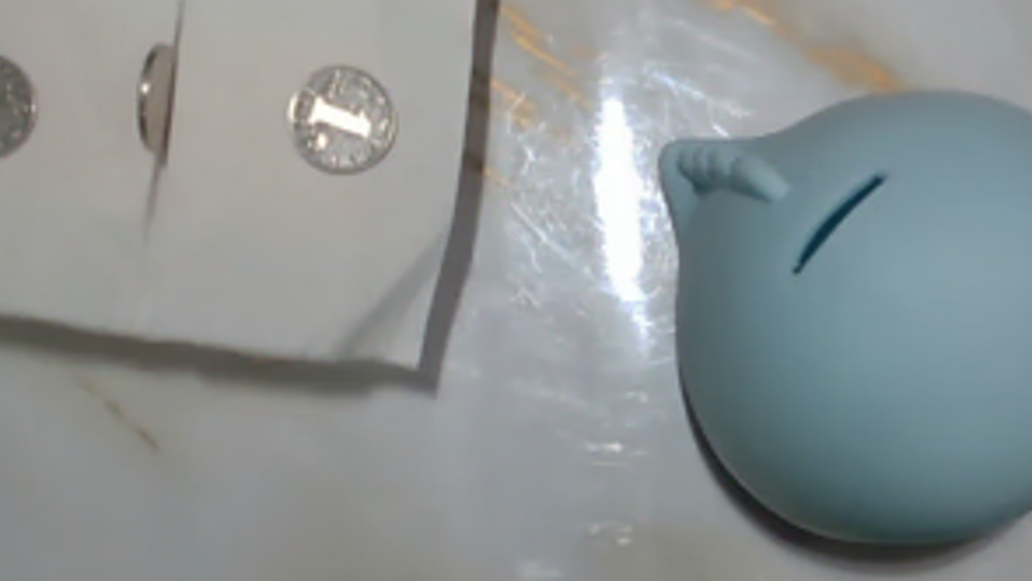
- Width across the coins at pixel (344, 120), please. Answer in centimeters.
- roughly 2.5 centimeters
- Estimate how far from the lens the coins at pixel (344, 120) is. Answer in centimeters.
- 37.6 centimeters.
